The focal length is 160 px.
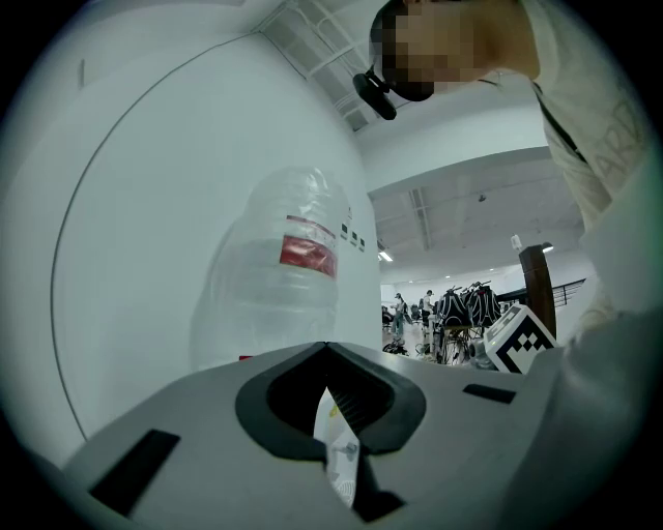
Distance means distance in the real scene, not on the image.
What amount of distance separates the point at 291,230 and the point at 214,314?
0.247 m

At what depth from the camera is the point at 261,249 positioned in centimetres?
26.4

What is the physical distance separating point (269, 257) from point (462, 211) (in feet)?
15.517

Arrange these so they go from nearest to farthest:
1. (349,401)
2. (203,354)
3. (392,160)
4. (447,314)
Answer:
1. (349,401)
2. (203,354)
3. (392,160)
4. (447,314)

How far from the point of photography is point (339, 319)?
772 mm

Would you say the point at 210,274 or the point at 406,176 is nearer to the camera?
the point at 210,274

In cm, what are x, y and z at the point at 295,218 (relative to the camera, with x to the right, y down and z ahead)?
(-6.3, -8.5, 28.8)

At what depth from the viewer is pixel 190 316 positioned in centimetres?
27.5

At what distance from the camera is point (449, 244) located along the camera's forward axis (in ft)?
14.655

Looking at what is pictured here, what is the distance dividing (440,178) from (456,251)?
182.63 inches

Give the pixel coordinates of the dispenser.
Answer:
(334, 435)

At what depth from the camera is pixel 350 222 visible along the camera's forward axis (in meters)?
1.098

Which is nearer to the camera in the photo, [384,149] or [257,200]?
[257,200]

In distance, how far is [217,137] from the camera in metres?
0.358

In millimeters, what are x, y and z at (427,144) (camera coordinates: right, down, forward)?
(1107, -1348, 1333)

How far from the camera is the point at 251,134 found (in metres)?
0.471

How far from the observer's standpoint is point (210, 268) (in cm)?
33.1
